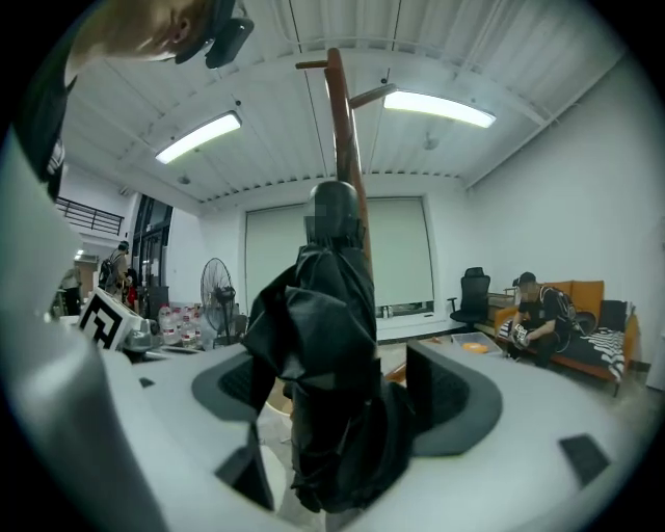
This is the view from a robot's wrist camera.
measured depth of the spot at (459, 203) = 8.2 feet
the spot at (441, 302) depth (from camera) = 7.8 feet
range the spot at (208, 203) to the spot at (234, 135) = 6.9 feet
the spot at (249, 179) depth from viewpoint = 7.7 feet
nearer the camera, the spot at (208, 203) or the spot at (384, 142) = the spot at (384, 142)
